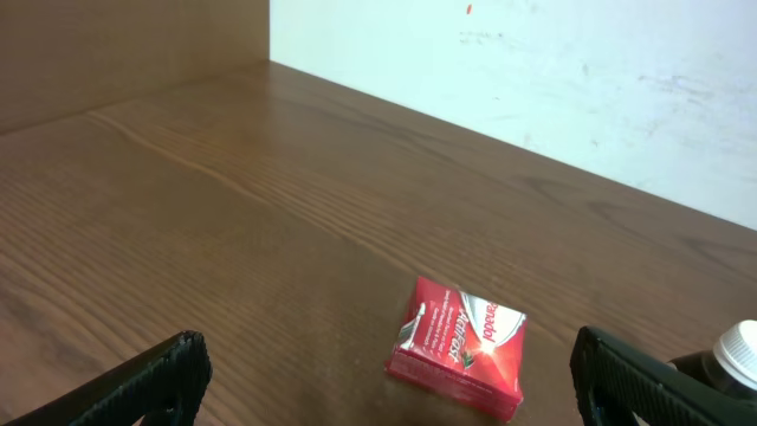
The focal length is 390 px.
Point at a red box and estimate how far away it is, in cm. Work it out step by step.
Position in the image: (458, 348)
Endpoints: (403, 326), (518, 368)
Size in the image = sqrt((518 - 403)^2 + (368 - 326)^2) = 122 px
True size: about 7.8 cm
Distance = focal length * true size / size in the image = 390 * 7.8 / 122 = 24.9 cm
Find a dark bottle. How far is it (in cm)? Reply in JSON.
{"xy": [724, 366], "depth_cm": 19.2}
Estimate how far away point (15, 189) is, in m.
0.349
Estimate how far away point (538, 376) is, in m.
0.280
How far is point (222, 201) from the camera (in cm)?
38.0
